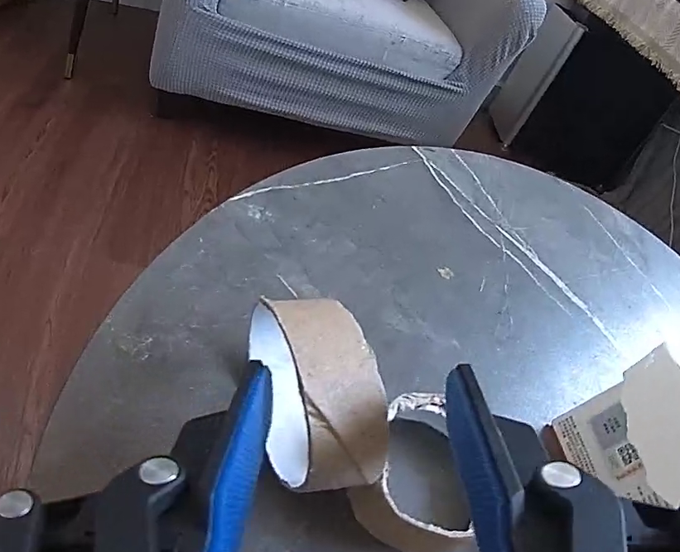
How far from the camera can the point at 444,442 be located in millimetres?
164

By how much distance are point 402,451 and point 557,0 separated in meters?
1.63

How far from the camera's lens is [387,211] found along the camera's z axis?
0.759 ft

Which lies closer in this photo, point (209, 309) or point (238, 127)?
point (209, 309)

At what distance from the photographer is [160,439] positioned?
0.432 feet

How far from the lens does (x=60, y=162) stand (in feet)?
2.77

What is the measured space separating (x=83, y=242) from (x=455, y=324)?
73.1 centimetres

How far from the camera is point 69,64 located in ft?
3.21

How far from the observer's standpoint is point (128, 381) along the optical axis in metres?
0.14

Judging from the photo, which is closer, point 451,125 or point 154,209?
point 154,209

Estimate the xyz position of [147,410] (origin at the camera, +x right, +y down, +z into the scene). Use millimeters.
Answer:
(-55, 39, 135)

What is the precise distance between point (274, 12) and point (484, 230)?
2.361ft

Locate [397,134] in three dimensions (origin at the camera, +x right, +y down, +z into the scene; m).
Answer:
(0.122, -0.298, 1.042)

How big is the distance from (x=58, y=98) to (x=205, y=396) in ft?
3.52

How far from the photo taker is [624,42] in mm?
1179

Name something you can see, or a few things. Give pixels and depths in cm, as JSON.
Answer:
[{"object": "round grey marble table", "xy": [447, 237], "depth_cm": 23.6}, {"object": "grey armchair", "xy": [340, 6], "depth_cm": 82.5}]

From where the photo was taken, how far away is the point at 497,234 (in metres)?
0.25

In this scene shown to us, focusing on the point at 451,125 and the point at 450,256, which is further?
the point at 451,125
